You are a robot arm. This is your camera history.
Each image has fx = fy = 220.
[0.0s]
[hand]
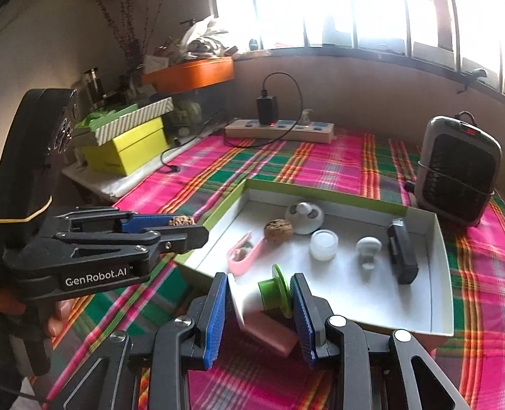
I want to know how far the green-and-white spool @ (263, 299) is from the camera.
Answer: 11.0 centimeters.
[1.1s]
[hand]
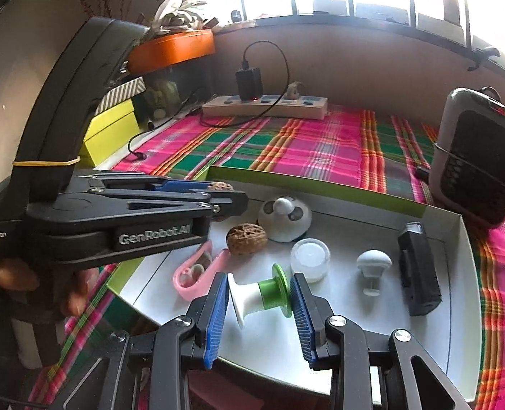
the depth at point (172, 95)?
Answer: 48.9 centimeters.
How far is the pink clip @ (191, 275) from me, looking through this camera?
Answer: 14.4 centimeters.
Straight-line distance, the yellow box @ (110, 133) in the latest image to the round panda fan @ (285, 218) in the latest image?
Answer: 42.6 centimeters.
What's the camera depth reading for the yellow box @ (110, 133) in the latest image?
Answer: 38.6 centimeters.
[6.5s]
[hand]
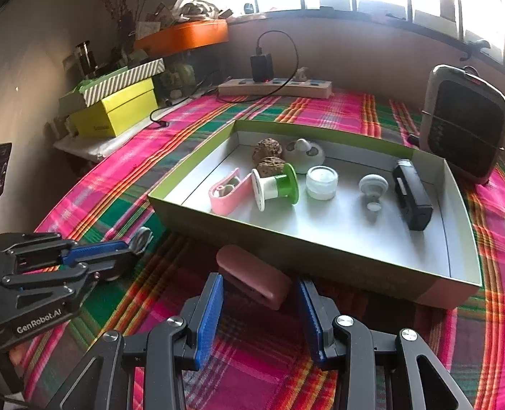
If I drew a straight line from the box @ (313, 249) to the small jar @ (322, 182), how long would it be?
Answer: 7.7 centimeters.
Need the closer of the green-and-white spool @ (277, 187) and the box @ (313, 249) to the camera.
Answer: The box.
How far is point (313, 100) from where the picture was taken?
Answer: 38.9 centimeters.
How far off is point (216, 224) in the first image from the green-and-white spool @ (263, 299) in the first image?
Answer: 14.0 centimeters.
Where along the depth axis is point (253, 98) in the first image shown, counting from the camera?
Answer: 63.0 centimeters.
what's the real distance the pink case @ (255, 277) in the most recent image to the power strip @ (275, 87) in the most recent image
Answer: 42.2 centimeters.
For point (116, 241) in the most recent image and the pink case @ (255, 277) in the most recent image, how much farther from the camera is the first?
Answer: 4.0 centimeters.
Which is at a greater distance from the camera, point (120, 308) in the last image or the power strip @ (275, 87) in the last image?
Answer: The power strip @ (275, 87) in the last image.
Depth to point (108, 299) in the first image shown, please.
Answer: 19.4 centimeters.
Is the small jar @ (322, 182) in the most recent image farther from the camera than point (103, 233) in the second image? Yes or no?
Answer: Yes.
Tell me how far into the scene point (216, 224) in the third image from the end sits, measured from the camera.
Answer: 23.9 centimeters.
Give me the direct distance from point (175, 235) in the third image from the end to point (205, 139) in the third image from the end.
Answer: 46.2 centimeters.
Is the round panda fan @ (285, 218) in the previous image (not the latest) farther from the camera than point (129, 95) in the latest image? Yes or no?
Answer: No.
